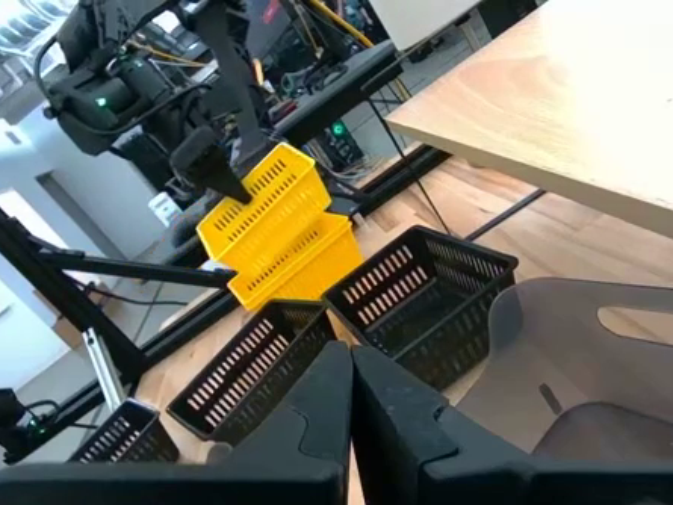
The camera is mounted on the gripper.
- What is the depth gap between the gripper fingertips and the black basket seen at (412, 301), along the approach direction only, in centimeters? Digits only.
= 32.9
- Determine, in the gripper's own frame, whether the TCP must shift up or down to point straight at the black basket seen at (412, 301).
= down
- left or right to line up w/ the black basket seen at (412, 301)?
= right
